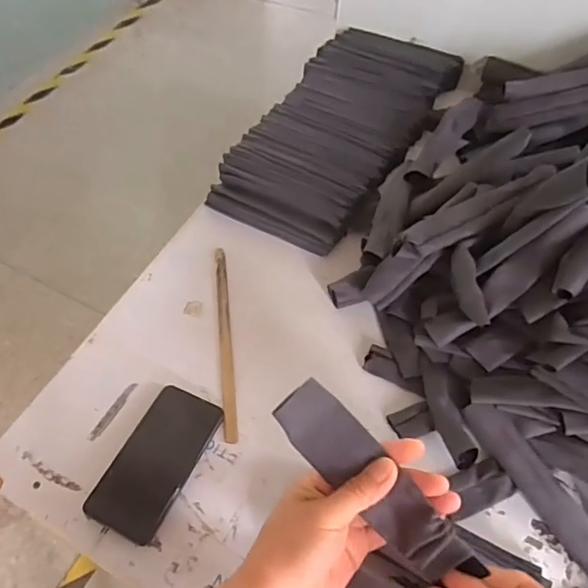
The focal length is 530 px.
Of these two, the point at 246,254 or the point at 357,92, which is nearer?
the point at 246,254

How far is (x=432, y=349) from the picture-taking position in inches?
23.93

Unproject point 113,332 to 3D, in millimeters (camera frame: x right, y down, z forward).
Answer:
(-224, 49, 636)

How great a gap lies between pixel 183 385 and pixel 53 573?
881 mm

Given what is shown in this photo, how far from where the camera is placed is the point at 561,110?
764 mm

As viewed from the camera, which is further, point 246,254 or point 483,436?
point 246,254

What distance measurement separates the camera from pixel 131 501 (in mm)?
510

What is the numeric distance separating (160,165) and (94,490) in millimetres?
1418

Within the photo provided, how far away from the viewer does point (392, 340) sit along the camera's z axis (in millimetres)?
642

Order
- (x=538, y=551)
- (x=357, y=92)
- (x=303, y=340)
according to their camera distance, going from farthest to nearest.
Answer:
(x=357, y=92)
(x=303, y=340)
(x=538, y=551)

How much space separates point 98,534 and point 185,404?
0.162 meters

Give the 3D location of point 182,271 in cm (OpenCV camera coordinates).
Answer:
(-14.8, -2.6, 69.2)

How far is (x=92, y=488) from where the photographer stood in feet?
1.694

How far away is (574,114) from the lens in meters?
0.762

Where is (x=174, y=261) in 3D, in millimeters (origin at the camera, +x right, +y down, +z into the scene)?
(-161, -40, 702)

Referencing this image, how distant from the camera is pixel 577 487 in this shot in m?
0.554

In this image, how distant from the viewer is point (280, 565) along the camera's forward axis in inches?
12.53

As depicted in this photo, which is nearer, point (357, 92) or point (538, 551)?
point (538, 551)

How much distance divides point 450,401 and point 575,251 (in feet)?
0.587

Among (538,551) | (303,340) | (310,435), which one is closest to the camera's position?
(310,435)

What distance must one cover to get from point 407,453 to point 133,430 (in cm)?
32.1

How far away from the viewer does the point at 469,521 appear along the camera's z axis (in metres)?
0.523

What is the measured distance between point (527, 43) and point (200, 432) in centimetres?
74.6
